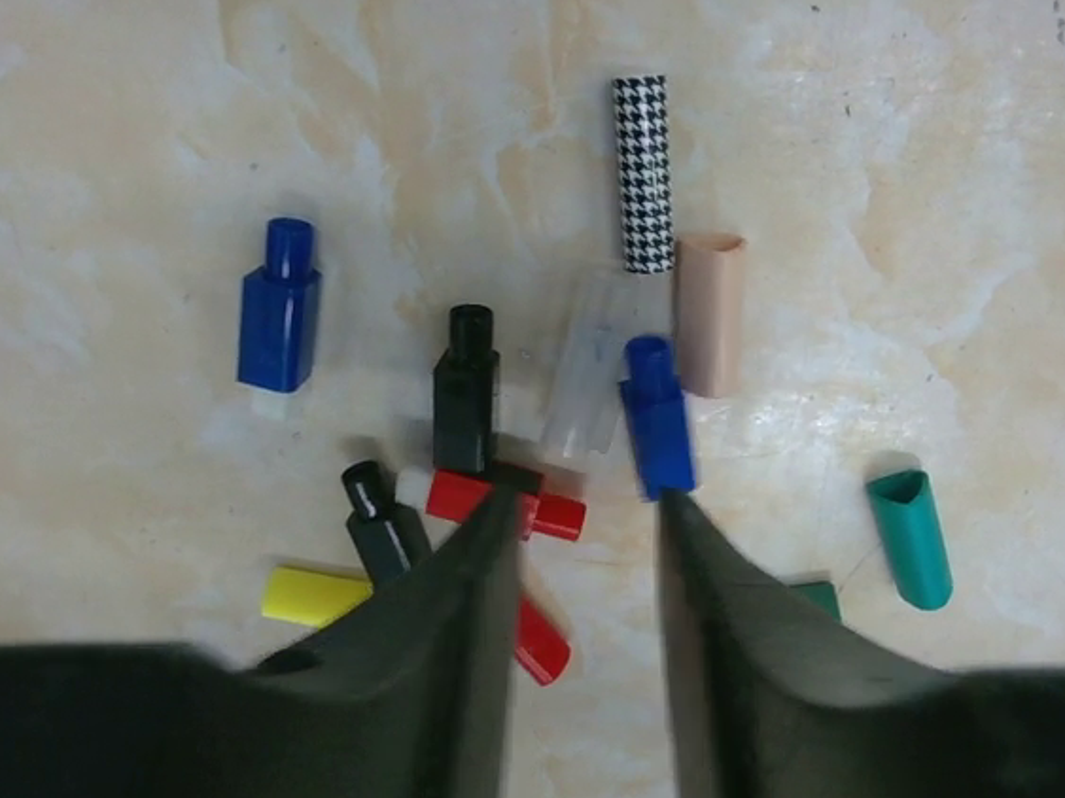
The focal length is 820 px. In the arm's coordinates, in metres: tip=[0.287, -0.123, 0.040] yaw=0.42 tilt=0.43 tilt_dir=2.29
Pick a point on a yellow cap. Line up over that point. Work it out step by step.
Yellow cap: pixel (311, 598)
Going straight down, the gripper lands at: (608, 428)
Gap right in the picture ≈ -0.071 m
Gap up in the picture ≈ -0.045 m
Picture right, in the arm's axes = (cos(yaw), sin(yaw)) = (cos(0.42), sin(0.42)) = (0.913, 0.408)
Picture up, in the arm's axes = (-sin(yaw), cos(yaw)) = (-0.408, 0.913)
Move = gap right × picture right + gap up × picture up = -0.071 × (0.913, 0.408) + (-0.045) × (-0.408, 0.913) = (-0.046, -0.070) m
New position = tip + move = (0.287, -0.123) + (-0.046, -0.070) = (0.241, -0.193) m
Distance to move = √((-0.046)² + (-0.070)²) = 0.084 m
Lined up to begin with (within 0.02 m)? 0.084 ≥ 0.02, so no
